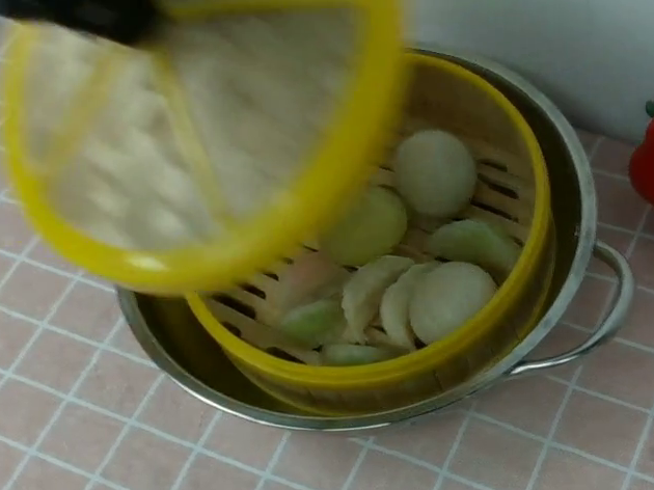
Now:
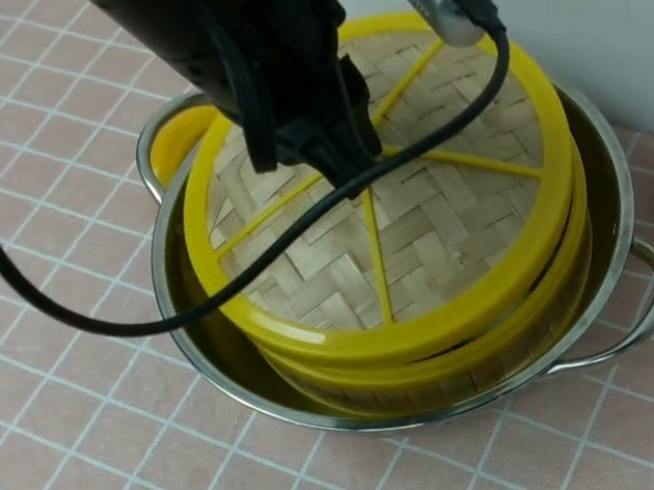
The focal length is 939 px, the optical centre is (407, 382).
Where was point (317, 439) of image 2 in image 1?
[282, 439]
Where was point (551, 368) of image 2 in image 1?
[516, 368]
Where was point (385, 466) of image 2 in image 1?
[351, 466]
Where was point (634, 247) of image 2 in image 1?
[597, 249]
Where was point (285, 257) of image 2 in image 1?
moved
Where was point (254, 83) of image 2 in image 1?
moved
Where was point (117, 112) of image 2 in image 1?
hidden
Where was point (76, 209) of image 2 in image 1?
hidden
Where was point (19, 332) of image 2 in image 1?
out of view
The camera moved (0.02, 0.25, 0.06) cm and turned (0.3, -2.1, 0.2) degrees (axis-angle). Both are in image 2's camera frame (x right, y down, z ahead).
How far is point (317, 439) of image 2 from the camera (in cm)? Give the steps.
Match in image 1: (282, 439)
Lens distortion: small
With the camera's turn undone = (282, 439) rotated by (-0.3, 2.1, -0.2) degrees = (317, 444)
Shift in y = 444 - 439 = 5 px, too small to triangulate
Estimated depth: about 56.0 cm
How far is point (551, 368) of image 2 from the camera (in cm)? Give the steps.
Match in image 1: (516, 368)
Lens distortion: small
With the camera's turn undone = (516, 368) rotated by (-0.3, 2.1, -0.2) degrees = (551, 372)
Shift in y = 372 - 368 = 4 px, too small to triangulate
Estimated depth: about 48.2 cm
